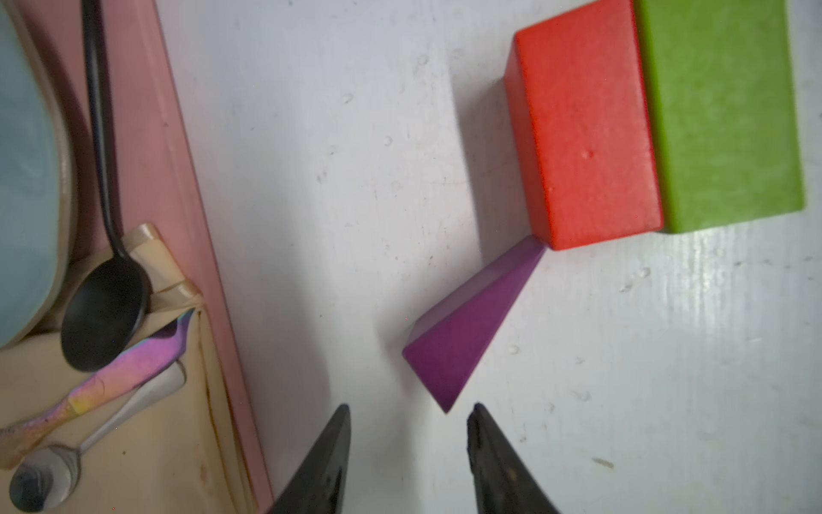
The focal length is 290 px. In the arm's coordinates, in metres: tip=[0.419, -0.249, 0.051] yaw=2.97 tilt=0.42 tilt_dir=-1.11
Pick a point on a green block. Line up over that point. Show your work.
Green block: at (715, 45)
Spot straight below the gripper: (430, 359)
Error right in the picture: about 0.075 m
Error up in the picture: about 0.099 m
Picture right, in the arm's axes = (cos(yaw), sin(yaw)) = (cos(2.97), sin(2.97)) = (-0.985, 0.171)
Picture up, in the arm's axes = (-sin(yaw), cos(yaw)) = (-0.171, -0.985)
Move = error right * picture right + error up * picture up = 0.075 * (-0.985, 0.171) + 0.099 * (-0.171, -0.985) = (-0.091, -0.085) m
New position = tip + move = (0.419, -0.249) + (-0.091, -0.085) = (0.328, -0.334) m
Distance to move = sqrt((-0.091)^2 + (-0.085)^2) = 0.125 m
Lined up to begin with (within 0.02 m)? 0.125 >= 0.02, so no
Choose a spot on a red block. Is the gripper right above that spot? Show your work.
Red block: at (575, 91)
Spot straight below the gripper: (430, 359)
Error right in the picture: about 0.045 m
Error up in the picture: about 0.092 m
Picture right, in the arm's axes = (cos(yaw), sin(yaw)) = (cos(2.97), sin(2.97)) = (-0.985, 0.171)
Picture up, in the arm's axes = (-sin(yaw), cos(yaw)) = (-0.171, -0.985)
Move = error right * picture right + error up * picture up = 0.045 * (-0.985, 0.171) + 0.092 * (-0.171, -0.985) = (-0.060, -0.083) m
New position = tip + move = (0.419, -0.249) + (-0.060, -0.083) = (0.359, -0.332) m
Distance to move = sqrt((-0.060)^2 + (-0.083)^2) = 0.102 m
Lined up (within 0.02 m)? 0.102 >= 0.02, so no
